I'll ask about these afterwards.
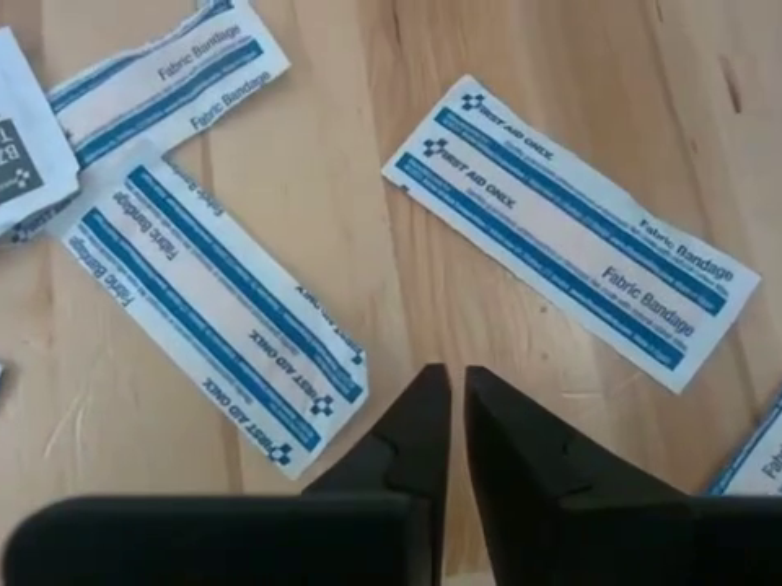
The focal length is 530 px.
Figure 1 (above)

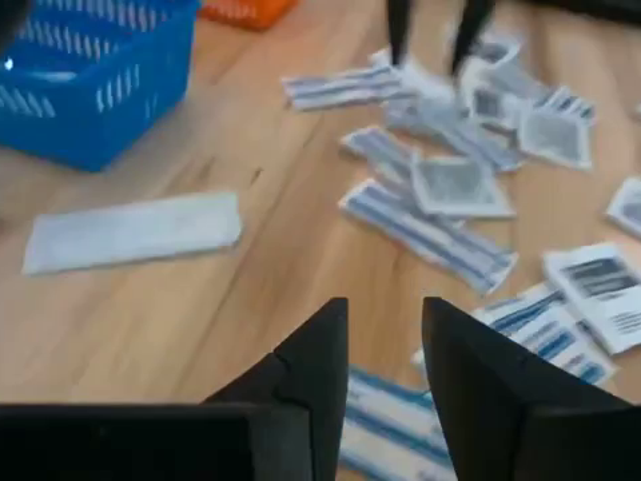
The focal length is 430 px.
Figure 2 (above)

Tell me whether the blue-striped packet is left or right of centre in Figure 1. Right
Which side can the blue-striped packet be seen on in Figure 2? Right
